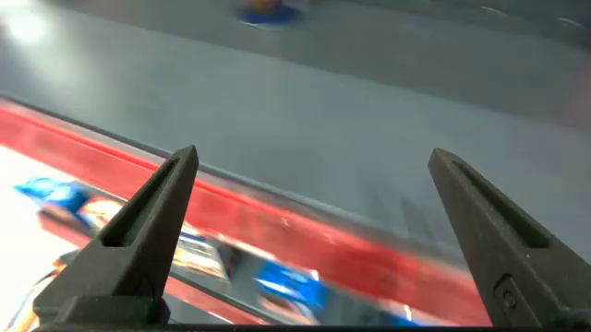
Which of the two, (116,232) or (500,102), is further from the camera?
(500,102)

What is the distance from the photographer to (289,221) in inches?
7.08

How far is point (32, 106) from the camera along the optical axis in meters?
0.231

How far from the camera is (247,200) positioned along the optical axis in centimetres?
18.8

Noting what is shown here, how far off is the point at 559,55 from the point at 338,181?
26.9 centimetres

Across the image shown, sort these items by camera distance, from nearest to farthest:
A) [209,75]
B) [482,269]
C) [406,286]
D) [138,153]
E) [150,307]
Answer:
[150,307]
[482,269]
[406,286]
[138,153]
[209,75]

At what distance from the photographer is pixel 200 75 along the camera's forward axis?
0.862 feet

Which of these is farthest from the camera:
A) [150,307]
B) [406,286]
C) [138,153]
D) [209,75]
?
[209,75]

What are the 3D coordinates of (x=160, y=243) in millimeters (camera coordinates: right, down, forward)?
(-38, 22, 86)

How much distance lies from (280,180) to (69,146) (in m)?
0.160

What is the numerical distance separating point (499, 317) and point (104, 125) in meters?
0.252

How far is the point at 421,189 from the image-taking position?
0.637ft

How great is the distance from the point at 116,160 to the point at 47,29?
0.190 metres

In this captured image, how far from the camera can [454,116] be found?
0.238m

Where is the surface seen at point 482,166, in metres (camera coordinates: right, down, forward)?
(0.130, 0.001, 0.207)

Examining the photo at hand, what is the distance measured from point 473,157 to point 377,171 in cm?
7.2

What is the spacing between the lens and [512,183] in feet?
0.647

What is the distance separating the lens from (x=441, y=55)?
0.291 m

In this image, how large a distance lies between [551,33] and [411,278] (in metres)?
0.321

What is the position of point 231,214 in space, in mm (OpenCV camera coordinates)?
(-40, 31, 190)

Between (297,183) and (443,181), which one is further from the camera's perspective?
(297,183)

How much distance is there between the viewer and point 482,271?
0.089 m
